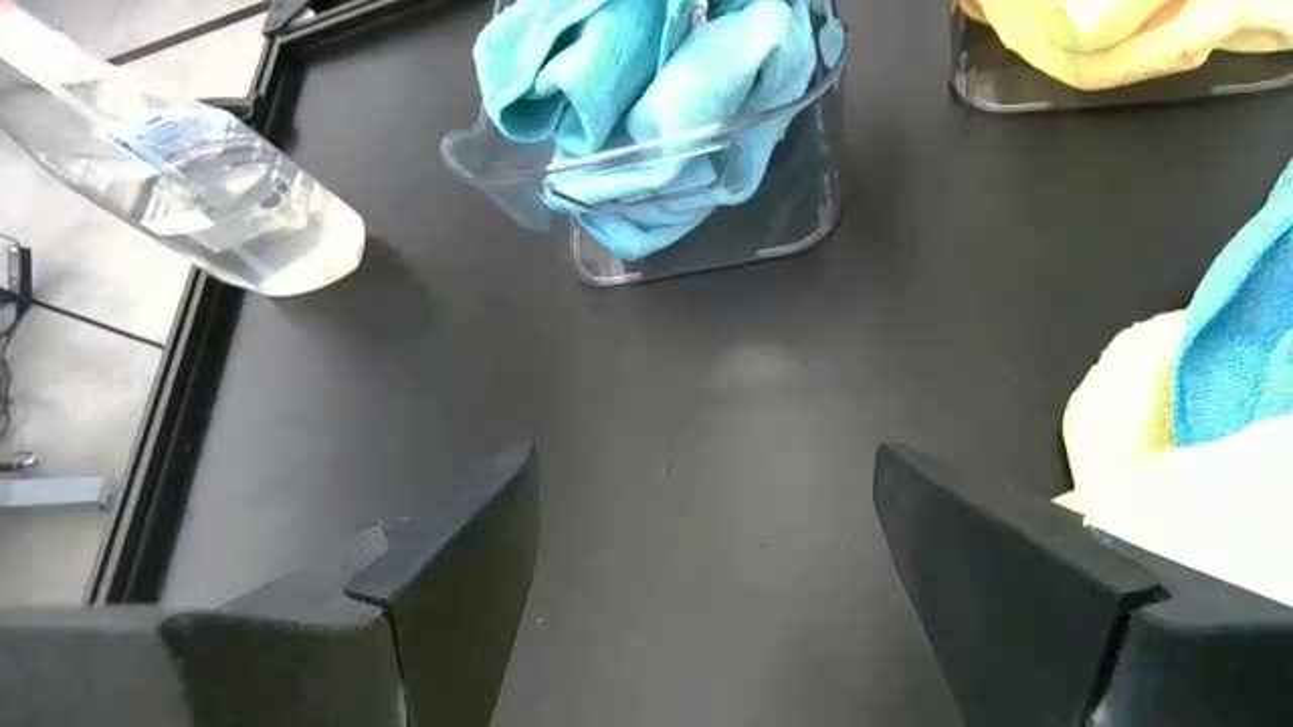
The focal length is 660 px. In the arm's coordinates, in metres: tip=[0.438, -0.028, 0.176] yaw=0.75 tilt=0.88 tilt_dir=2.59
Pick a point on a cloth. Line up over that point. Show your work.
Cloth: pixel (1102, 43)
Spot straight below the gripper: (813, 617)
Offset right in the picture ≈ 0.147 m
Offset up in the picture ≈ 0.210 m
Picture right, in the arm's axes = (cos(yaw), sin(yaw)) = (cos(0.75), sin(0.75)) = (0.732, 0.682)
Picture up, in the arm's axes = (-sin(yaw), cos(yaw)) = (-0.682, 0.732)
Move = offset right × picture right + offset up × picture up = 0.147 × (0.732, 0.682) + 0.210 × (-0.682, 0.732) = (-0.036, 0.254) m
Goal = tip + move = (0.438, -0.028) + (-0.036, 0.254) = (0.402, 0.226) m
Distance to move = √((-0.036)² + 0.254²) = 0.257 m
Already lined up (within 0.02 m)? 0.257 ≥ 0.02, so no
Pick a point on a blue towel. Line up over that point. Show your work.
Blue towel: pixel (1233, 386)
Spot straight below the gripper: (813, 617)
Offset right in the picture ≈ 0.144 m
Offset up in the picture ≈ 0.059 m
Picture right, in the arm's axes = (cos(yaw), sin(yaw)) = (cos(0.75), sin(0.75)) = (0.732, 0.682)
Picture up, in the arm's axes = (-sin(yaw), cos(yaw)) = (-0.682, 0.732)
Move = offset right × picture right + offset up × picture up = 0.144 × (0.732, 0.682) + 0.059 × (-0.682, 0.732) = (0.065, 0.141) m
Goal = tip + move = (0.438, -0.028) + (0.065, 0.141) = (0.503, 0.113) m
Distance to move = √(0.065² + 0.141²) = 0.155 m
Already lined up (within 0.02 m)? 0.155 ≥ 0.02, so no
